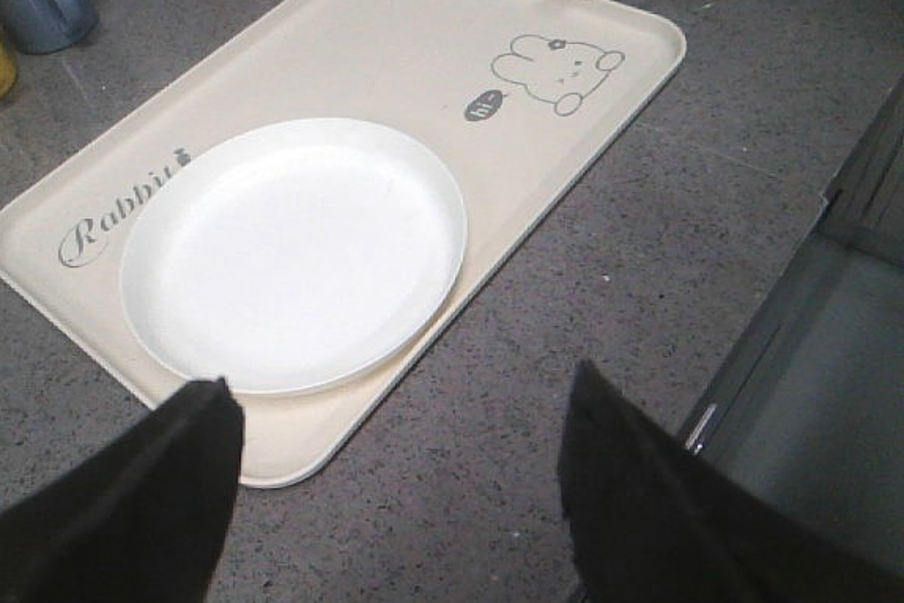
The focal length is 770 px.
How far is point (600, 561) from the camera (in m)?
0.103
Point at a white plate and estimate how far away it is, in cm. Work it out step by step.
Location: (300, 251)
Edges: (125, 313), (462, 201)
Apparent span = sqrt((462 - 125)^2 + (313 - 201)^2) = 355 px
Real span ≈ 18.2 cm
Distance from the camera = focal length * real span / apparent span = 770 * 18.2 / 355 = 39.5 cm
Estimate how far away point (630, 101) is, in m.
0.460
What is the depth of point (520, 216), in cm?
41.7
